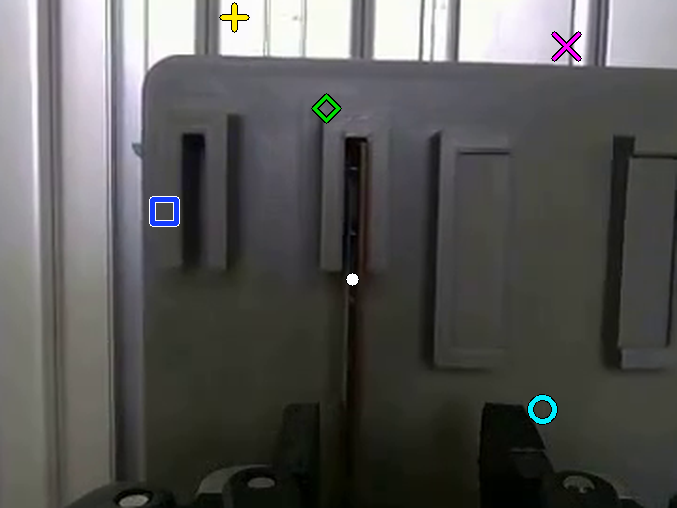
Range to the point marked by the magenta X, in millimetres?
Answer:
189 mm.
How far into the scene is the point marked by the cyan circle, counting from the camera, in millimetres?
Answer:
196 mm.
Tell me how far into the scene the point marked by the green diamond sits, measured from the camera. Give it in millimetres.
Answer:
181 mm.
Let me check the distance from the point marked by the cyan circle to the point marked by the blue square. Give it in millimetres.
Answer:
109 mm.
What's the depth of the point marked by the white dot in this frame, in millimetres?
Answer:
186 mm.
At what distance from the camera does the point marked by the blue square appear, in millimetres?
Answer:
173 mm.
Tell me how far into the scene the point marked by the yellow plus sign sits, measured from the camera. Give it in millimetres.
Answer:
186 mm.
